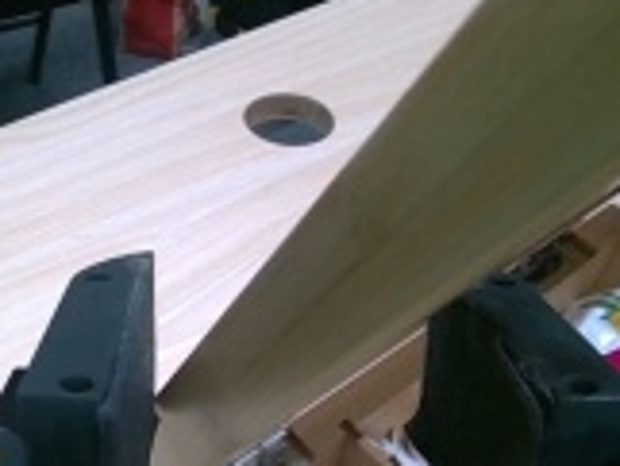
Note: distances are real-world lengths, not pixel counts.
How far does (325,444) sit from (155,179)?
22.6cm

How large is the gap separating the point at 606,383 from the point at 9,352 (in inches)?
11.51

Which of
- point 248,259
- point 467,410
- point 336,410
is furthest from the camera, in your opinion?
point 248,259

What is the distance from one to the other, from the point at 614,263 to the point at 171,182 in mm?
211

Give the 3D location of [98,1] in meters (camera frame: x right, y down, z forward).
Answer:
(-0.286, -0.309, 1.117)

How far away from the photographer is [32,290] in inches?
13.96

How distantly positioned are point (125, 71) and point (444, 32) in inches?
44.67

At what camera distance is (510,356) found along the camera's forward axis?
85 millimetres

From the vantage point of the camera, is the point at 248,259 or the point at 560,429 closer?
the point at 560,429

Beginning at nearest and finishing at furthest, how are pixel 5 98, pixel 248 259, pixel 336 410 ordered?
pixel 336 410, pixel 248 259, pixel 5 98

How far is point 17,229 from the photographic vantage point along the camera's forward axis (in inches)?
15.04

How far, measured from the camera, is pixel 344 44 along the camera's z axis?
1.763ft

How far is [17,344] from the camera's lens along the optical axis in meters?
0.331

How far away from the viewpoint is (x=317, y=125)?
47.3cm

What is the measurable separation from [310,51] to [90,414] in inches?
18.61

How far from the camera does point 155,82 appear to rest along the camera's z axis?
48.4cm

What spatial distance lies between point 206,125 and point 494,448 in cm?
39.0

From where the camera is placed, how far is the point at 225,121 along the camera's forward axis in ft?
1.517

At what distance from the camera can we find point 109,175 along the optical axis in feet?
1.372

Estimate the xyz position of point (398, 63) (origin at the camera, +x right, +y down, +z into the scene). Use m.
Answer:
(0.052, -0.103, 0.525)

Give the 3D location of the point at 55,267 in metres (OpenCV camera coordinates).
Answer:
(-0.114, 0.015, 0.365)

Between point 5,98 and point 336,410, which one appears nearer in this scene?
point 336,410

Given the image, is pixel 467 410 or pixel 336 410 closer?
pixel 467 410
